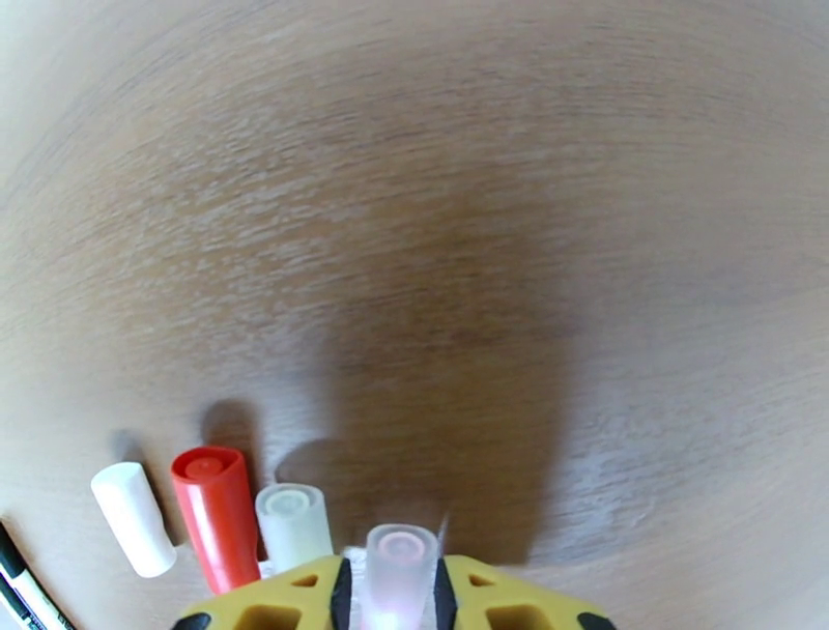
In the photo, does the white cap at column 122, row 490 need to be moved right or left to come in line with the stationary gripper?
right
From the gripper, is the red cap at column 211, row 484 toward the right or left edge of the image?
left
